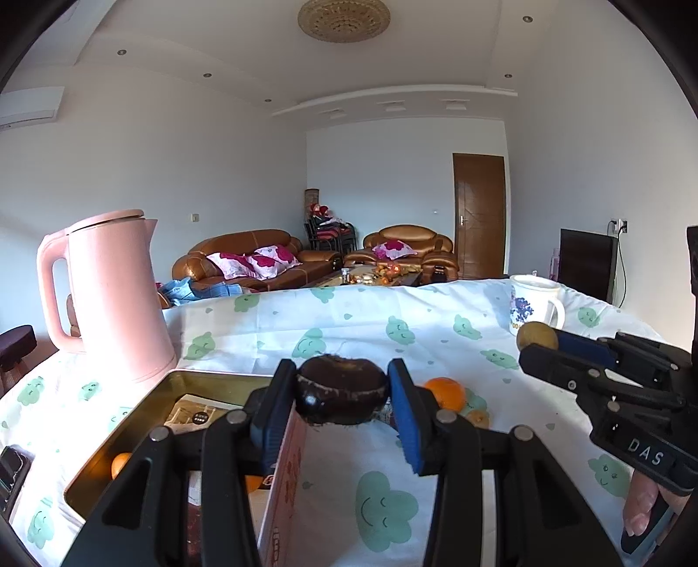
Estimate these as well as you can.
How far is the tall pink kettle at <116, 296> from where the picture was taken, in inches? Maybe 9.2 inches.
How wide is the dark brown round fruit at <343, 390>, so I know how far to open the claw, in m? I'd estimate 0.037 meters.
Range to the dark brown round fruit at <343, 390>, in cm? 9.7 centimeters from the camera.
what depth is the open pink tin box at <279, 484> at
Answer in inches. The open pink tin box at <279, 484> sits about 5.0 inches away.
